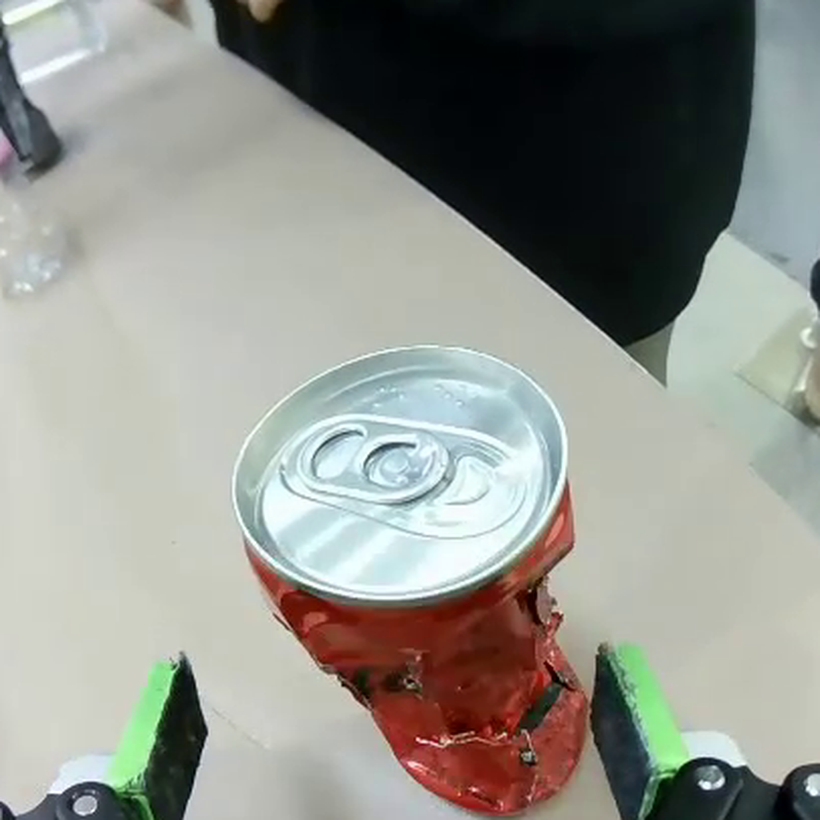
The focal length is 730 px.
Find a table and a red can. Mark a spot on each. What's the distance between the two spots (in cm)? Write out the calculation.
Table: pixel (132, 441), depth ~ 30.4 cm
Red can: pixel (427, 683), depth ~ 13.0 cm
Gap across the image ~ 12.6 cm
Depth gap = 30.4 - 13.0 = 17.4 cm
Total distance = sqrt(gap across the image**2 + depth gap**2) = sqrt(12.6**2 + 17.4**2) = 21.5 cm
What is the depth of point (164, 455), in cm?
29.5
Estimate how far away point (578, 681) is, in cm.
20.9
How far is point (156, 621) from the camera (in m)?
0.251
